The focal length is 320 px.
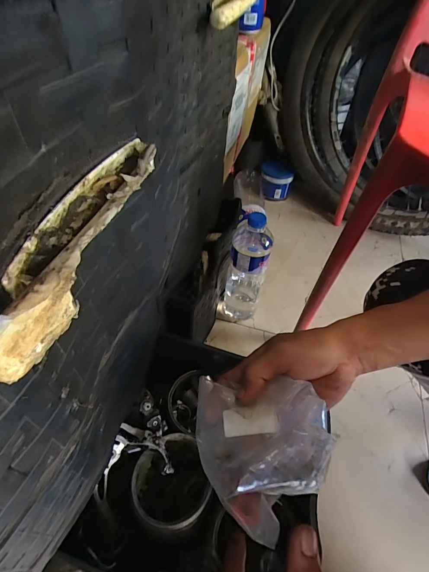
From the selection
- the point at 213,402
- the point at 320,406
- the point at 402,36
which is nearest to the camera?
the point at 320,406

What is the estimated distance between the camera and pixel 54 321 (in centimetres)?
9.6

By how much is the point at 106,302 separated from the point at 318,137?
94.4 centimetres

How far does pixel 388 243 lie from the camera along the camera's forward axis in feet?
3.026

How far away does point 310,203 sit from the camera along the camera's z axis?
1055 millimetres

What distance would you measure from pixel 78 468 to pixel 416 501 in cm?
54.2

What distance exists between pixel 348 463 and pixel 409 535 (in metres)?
0.121

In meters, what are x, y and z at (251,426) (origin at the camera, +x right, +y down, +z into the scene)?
(0.033, 0.127, 0.292)

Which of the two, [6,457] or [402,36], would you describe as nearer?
[6,457]

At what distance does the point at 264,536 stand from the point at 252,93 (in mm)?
805

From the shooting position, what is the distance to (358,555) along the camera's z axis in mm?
485

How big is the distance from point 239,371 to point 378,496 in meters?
0.408

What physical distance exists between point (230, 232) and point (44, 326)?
0.560 m

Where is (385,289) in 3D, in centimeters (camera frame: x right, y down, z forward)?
(23.0, 0.4, 43.5)

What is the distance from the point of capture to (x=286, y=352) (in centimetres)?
30.5

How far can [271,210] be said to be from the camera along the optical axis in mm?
990

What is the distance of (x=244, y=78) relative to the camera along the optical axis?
0.638 m

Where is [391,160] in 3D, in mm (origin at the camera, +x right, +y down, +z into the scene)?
(207, -146, 379)

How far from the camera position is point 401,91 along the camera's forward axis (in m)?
0.641

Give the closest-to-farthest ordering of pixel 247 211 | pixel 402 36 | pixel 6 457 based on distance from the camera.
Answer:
1. pixel 6 457
2. pixel 402 36
3. pixel 247 211

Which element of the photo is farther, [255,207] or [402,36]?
[255,207]

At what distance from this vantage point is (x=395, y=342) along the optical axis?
12.77 inches

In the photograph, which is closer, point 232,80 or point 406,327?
point 406,327
